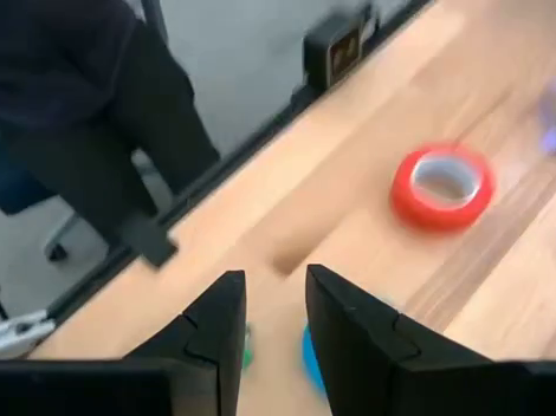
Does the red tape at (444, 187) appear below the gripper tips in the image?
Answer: no
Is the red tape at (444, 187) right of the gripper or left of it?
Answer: right
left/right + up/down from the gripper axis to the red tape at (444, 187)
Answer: 13.7 centimetres right and 2.1 centimetres down
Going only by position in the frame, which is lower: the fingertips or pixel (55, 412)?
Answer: pixel (55, 412)
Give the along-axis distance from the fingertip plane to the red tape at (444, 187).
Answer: approximately 16.6 centimetres
